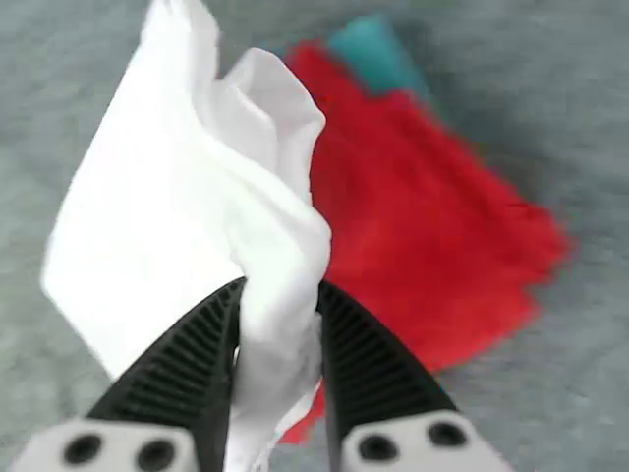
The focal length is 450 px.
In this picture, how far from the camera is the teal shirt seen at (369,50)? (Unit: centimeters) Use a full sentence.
The distance between the lens and the teal shirt seen at (369,50) is 20.0 cm.
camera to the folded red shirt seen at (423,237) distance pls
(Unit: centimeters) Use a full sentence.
From where the picture was taken, the folded red shirt seen at (423,237) is about 20.5 cm away.
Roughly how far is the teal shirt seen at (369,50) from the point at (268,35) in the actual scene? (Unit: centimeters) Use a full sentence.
Between the teal shirt seen at (369,50) and the point at (268,35), the distance is 5.1 cm.
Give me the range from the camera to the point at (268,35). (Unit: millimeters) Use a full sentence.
The point at (268,35) sits 217 mm from the camera.
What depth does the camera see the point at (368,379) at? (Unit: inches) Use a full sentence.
The point at (368,379) lies at roughly 3.7 in from the camera.
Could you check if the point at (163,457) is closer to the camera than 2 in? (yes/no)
No
